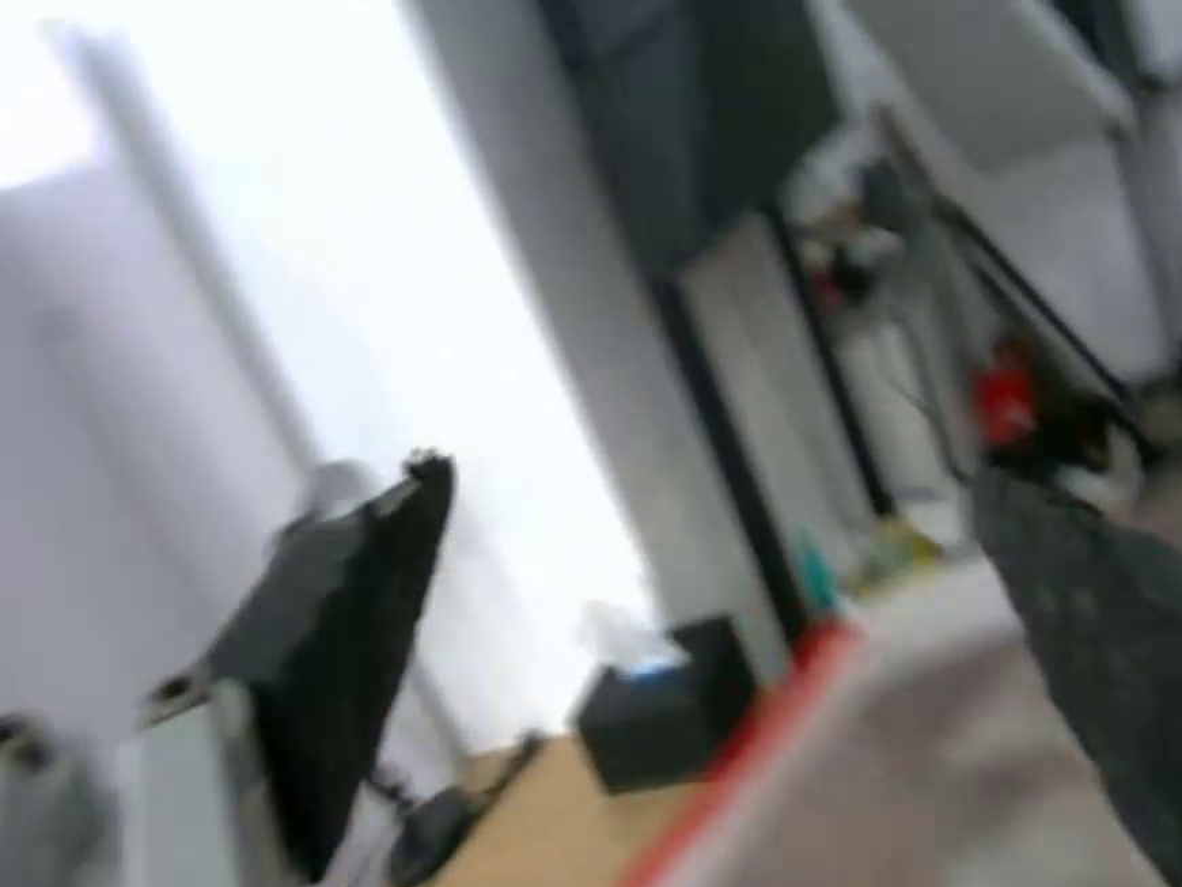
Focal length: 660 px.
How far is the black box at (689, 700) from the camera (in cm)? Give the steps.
Real size ≈ 22.2 cm
Opposite edges: (587, 752), (751, 670)
Size in the image = √((751 - 587)² + (752 - 670)²) = 183 px
Distance = focal length · real size / size in the image = 660 · 22.2 / 183 = 80.1 cm
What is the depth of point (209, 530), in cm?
121.5
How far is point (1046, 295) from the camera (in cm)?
248.4
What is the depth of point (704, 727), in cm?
74.7
